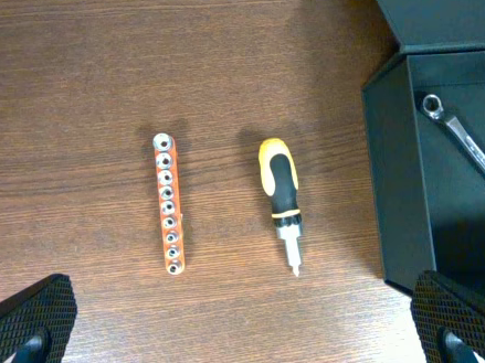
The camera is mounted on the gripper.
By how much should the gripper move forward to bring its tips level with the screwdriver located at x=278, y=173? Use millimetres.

193 mm

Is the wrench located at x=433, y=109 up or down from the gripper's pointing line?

down

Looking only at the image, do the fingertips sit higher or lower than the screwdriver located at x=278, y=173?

lower

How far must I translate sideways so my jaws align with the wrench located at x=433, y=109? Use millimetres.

176 mm right

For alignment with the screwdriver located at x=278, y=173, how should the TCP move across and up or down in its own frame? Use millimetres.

27 mm right; 64 mm down

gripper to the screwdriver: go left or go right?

right

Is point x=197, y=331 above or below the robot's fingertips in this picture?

below

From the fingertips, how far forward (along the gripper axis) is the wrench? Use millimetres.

255 mm

